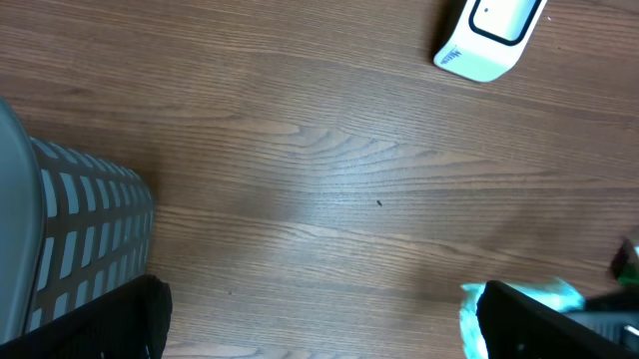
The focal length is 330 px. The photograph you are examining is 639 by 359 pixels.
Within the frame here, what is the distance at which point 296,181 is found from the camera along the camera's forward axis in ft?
1.34

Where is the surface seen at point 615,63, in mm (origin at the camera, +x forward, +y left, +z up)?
(474, -433, 173)

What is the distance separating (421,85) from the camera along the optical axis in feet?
1.42

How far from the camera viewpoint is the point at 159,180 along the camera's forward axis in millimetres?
389

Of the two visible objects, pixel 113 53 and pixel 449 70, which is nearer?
pixel 113 53

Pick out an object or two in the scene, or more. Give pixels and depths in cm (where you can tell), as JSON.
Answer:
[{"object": "packet", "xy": [470, 311]}, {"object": "scanner", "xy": [490, 36], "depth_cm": 37.4}]

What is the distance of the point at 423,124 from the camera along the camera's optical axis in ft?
1.42

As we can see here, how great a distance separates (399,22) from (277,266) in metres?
0.36

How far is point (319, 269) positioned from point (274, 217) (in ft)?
0.29

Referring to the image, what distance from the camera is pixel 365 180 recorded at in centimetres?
42.2

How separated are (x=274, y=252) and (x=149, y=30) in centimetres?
31.1

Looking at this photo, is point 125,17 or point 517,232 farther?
point 517,232

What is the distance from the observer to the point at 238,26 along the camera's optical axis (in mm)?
403

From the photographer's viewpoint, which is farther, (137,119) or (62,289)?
(137,119)

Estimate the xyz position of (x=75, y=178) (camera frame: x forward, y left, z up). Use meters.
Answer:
(0.198, 0.152, 0.002)

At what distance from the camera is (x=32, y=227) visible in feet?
0.44

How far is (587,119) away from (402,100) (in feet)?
0.93

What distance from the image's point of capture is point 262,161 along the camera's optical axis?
40.5cm
